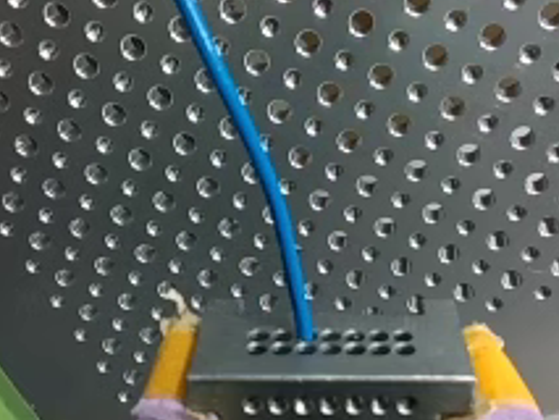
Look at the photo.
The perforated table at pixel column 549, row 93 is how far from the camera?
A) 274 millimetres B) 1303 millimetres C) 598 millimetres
A

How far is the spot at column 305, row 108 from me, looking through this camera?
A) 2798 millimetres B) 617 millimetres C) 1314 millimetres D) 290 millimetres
D

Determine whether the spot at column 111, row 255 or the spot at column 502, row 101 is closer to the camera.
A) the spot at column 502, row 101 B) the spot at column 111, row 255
A

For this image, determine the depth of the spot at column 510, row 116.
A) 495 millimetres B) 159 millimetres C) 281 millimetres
C

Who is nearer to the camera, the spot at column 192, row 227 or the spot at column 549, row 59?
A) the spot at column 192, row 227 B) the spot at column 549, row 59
B

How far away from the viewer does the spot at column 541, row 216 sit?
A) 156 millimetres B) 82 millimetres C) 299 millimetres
C

